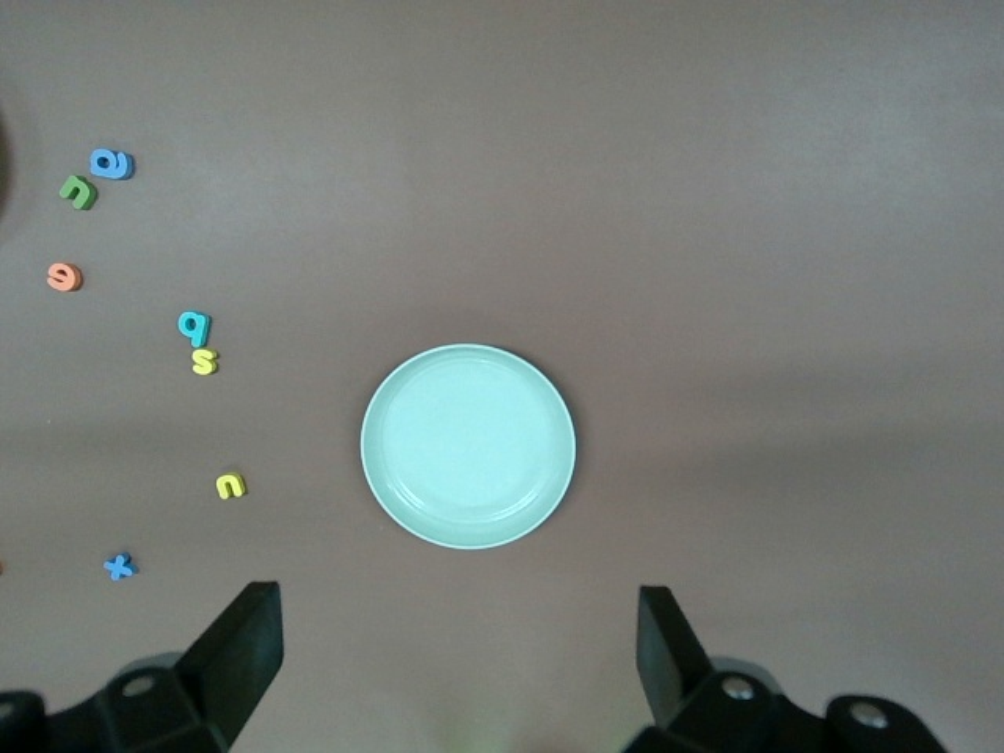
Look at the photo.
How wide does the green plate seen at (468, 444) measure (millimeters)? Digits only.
200
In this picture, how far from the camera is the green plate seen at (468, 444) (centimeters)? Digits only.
58.1
